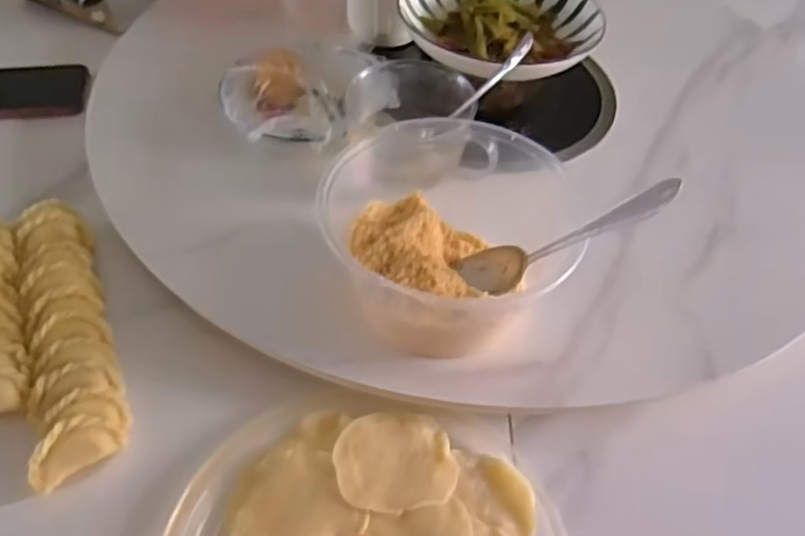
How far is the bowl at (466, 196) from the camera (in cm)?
45.2
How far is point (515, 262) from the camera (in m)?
0.385
